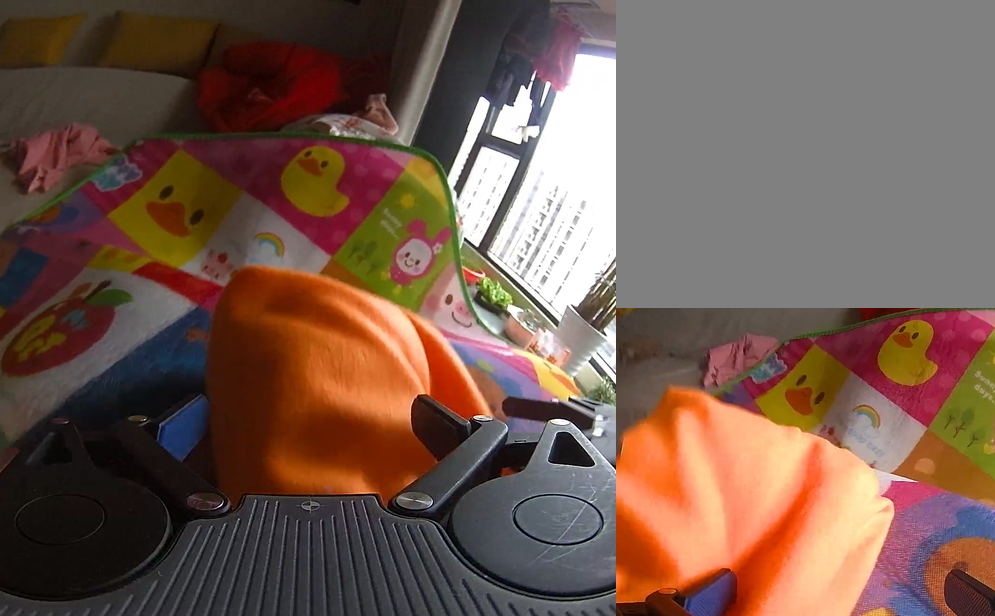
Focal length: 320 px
[request] 140 centimeters — is point (656,397) closer than that to the camera?
[reply] Yes
[request] Depth estimate for the cartoon play mat at (985,549), please.
[reply] 20 centimeters
[request] What's the camera depth reading for point (633,549)?
[reply] 12 centimeters
[request] Can you tell me which is farther away, point (919,506) or point (857,335)?
[reply] Point (857,335)
[request] Who's farther from the camera here, point (977,521) or point (713,569)?
[reply] Point (977,521)
[request] Tell me the distance from the viewpoint to point (899,441).
[reply] 50 centimeters
[request] Report the point-to-point distance between point (656,397) and point (857,335).
[reply] 63 centimeters
[request] How far is the cartoon play mat at (985,549) to point (919,506)?
[reply] 7 centimeters
